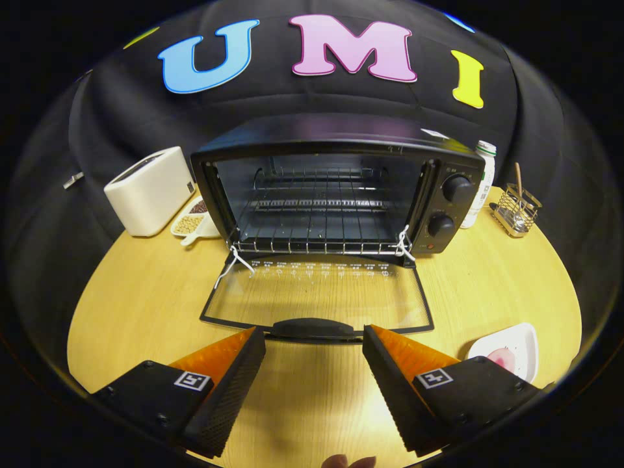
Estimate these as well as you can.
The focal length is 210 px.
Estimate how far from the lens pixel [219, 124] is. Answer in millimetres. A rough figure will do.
From the viewpoint of this photo, pixel [219, 124] is 520 millimetres away.
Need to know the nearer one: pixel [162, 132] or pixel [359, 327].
Between pixel [162, 132] and pixel [359, 327], the one that comes first in depth is pixel [359, 327].
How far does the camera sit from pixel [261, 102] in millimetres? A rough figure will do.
The camera sees pixel [261, 102] at a depth of 485 millimetres.
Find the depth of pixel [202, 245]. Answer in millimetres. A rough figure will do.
Pixel [202, 245] sits 360 millimetres from the camera.
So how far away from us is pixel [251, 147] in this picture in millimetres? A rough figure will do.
In camera coordinates, pixel [251, 147] has a depth of 188 millimetres.
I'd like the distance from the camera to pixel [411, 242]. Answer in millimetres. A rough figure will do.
In this image, the depth of pixel [411, 242] is roughly 277 millimetres.
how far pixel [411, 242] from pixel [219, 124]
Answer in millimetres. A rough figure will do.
Pixel [411, 242] and pixel [219, 124] are 626 millimetres apart.
